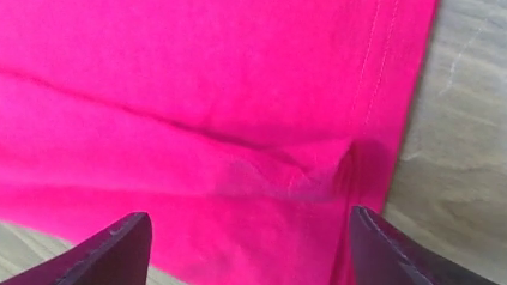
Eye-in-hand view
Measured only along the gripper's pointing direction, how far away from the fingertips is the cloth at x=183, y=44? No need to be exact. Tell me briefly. 10 centimeters more.
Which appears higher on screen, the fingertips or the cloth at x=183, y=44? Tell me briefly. In the photo, the cloth at x=183, y=44 appears higher than the fingertips.
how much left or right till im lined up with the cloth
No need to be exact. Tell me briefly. About 3 centimeters left, I think.
